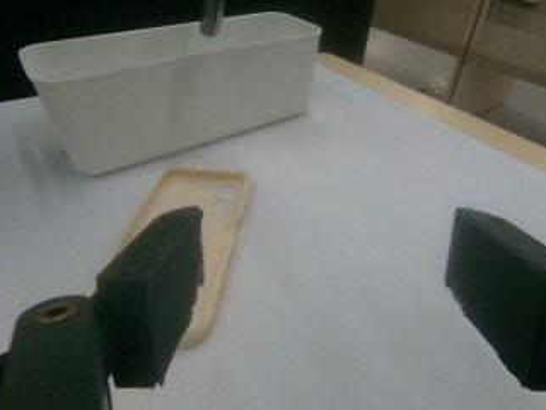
1. What's the depth of the spot at column 96, row 214 in this frame in cm?
30.5 cm
2. Depth reading at the spot at column 522, row 21 in cm?
137.8 cm
3. Using depth, how far is the spot at column 98, row 265 from the spot at column 309, row 41 in cm?
28.8 cm
4. Tell me if the spot at column 294, row 134 is nearer to the camera than 20 cm.
No
5. Under 22 cm from the camera, the spot at column 309, row 41?
No
6. Distance of the spot at column 98, row 265 from the lens in cm?
26.3 cm
